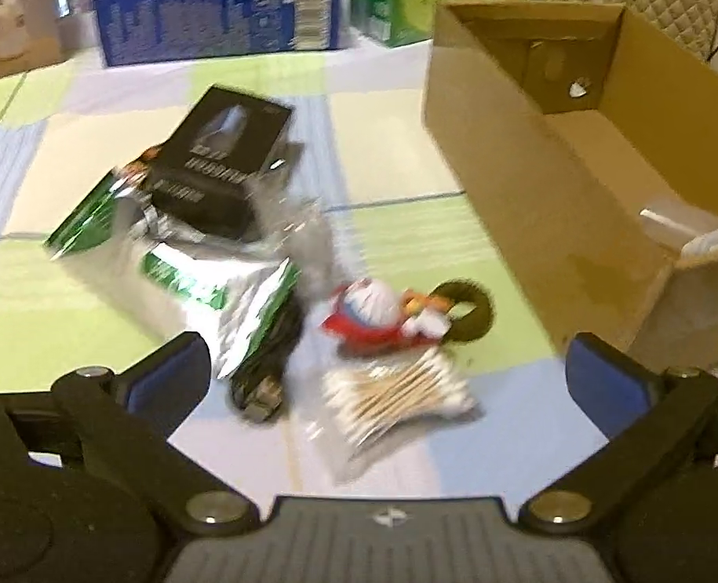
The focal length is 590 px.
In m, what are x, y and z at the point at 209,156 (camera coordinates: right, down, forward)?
(-0.112, -0.098, 0.418)

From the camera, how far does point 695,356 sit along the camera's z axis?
332 mm

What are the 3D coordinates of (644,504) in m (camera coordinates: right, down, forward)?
(0.033, 0.026, 0.060)

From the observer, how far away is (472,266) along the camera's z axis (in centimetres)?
43.0

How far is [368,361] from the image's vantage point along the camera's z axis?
368 millimetres

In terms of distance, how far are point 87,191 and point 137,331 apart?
0.164m

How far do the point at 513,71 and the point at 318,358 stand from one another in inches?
13.67

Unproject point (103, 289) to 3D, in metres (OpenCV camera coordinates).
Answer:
(-0.182, 0.003, 0.391)

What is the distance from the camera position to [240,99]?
0.472 meters

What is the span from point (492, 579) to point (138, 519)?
0.039 metres

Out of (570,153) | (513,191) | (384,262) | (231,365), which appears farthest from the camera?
(384,262)

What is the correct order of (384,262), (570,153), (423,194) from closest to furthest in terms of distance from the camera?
1. (570,153)
2. (384,262)
3. (423,194)

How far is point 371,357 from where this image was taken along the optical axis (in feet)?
1.209

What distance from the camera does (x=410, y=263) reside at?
0.431 metres

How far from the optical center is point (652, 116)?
506mm

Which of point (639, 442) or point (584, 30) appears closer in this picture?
point (639, 442)

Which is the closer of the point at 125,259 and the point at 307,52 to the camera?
the point at 125,259

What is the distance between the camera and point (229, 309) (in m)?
0.353

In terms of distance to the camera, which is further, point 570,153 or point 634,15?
point 634,15

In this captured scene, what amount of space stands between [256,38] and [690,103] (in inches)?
18.32

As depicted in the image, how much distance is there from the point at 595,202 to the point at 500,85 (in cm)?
12.8

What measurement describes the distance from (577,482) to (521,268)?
351 mm

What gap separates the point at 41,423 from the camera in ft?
0.285
